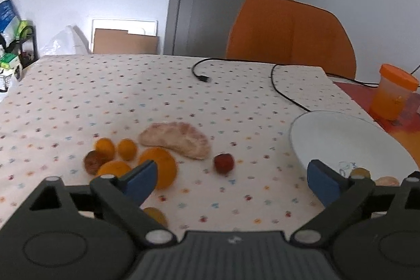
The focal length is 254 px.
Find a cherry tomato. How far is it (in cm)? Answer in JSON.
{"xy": [223, 163], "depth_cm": 27.7}
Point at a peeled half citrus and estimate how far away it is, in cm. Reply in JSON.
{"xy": [177, 139], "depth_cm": 30.3}
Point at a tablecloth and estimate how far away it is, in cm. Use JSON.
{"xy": [134, 97], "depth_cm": 38.4}
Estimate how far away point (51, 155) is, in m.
0.238
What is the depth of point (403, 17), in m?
0.884
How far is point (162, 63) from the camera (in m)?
0.516
